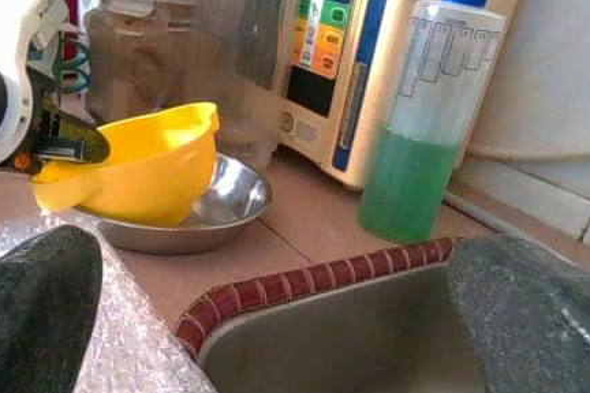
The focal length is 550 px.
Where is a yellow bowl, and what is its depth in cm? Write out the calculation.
Position in the image: (156, 172)
Edges: (37, 200), (216, 155)
Apparent size = √((216 - 37)² + (200 - 155)²) = 185 px
True size ≈ 11.5 cm
Depth = focal length × true size / apparent size = 550 × 11.5 / 185 = 34.2 cm
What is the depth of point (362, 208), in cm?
43.7
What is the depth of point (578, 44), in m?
0.463
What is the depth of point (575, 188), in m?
0.476
